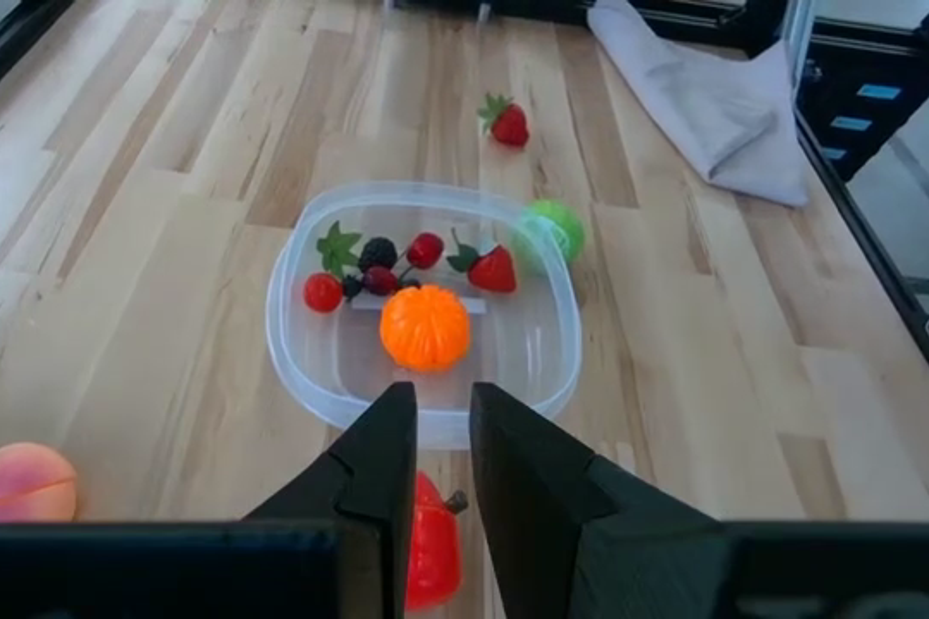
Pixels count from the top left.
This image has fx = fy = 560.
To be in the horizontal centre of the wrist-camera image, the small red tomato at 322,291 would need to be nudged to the right.
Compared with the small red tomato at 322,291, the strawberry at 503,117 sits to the right in the photo.
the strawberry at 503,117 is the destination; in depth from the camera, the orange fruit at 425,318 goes farther
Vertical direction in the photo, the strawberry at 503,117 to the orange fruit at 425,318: down.
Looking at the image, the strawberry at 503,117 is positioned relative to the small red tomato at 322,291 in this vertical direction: up.
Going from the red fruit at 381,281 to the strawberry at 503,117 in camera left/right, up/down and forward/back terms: 0.098 meters to the right, 0.144 meters up and 0.112 meters forward.
